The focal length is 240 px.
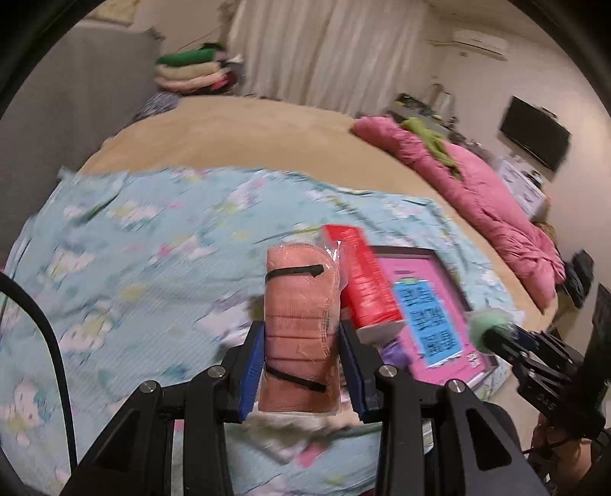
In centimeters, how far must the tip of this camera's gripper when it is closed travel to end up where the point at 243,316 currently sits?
19.7

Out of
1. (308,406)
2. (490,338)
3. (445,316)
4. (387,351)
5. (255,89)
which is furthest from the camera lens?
(255,89)

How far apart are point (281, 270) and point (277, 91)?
9.342 feet

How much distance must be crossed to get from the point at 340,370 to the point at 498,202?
1.117 meters

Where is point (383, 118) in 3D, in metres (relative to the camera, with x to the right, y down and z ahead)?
(0.443, -0.818, 1.046)

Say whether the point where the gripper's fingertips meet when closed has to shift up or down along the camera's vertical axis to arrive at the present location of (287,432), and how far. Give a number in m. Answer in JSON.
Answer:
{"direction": "down", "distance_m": 0.130}

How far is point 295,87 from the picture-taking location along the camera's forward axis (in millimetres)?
2127

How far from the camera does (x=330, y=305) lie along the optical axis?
0.115 meters

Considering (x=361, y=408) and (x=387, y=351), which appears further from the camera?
(x=387, y=351)

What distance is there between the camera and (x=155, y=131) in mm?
647

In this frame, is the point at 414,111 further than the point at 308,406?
Yes

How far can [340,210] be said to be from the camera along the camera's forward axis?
542 millimetres

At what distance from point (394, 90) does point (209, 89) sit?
2.492m

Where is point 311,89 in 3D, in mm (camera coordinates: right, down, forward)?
(95, -2102, 2196)

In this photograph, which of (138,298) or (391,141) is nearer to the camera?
(138,298)

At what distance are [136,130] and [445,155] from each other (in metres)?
1.464

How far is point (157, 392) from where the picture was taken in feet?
0.199

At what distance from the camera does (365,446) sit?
0.213 meters

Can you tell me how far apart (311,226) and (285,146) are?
436 mm

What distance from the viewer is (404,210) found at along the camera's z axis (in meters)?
0.633

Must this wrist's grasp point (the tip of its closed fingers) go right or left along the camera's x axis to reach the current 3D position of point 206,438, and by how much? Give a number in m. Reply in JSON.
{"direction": "left", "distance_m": 0.026}

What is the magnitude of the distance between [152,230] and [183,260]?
0.341 feet

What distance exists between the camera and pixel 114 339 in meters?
0.216

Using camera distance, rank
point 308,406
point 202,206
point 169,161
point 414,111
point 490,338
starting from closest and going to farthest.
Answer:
point 308,406 < point 490,338 < point 202,206 < point 169,161 < point 414,111

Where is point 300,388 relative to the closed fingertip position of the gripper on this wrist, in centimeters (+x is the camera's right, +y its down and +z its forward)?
(-0.1, 2.6, -2.5)

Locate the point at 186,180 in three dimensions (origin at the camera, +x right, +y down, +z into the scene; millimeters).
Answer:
(-274, -202, 473)

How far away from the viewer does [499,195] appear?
2.578ft
